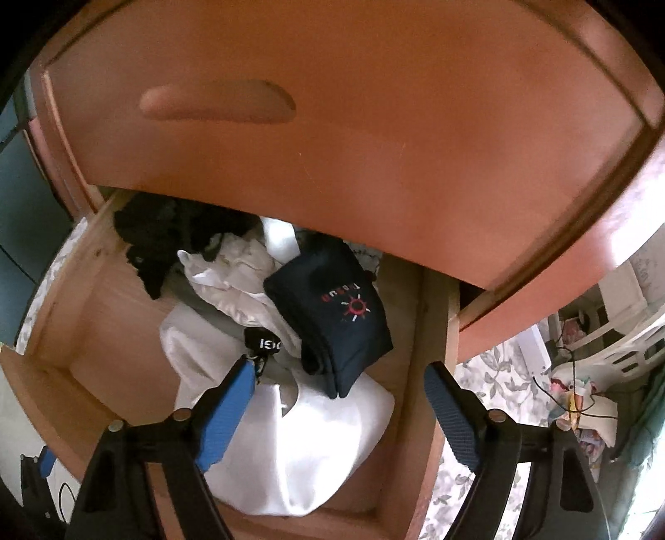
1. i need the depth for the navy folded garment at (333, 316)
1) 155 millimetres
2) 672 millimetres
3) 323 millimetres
1)
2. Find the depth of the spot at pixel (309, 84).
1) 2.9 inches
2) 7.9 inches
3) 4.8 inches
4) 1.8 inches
1)
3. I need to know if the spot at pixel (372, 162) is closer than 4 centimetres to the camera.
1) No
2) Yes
1)
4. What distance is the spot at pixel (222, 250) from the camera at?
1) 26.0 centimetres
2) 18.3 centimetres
2)
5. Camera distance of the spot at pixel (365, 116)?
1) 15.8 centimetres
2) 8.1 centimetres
2)
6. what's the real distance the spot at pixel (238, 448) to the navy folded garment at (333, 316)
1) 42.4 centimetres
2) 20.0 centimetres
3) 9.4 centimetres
3)
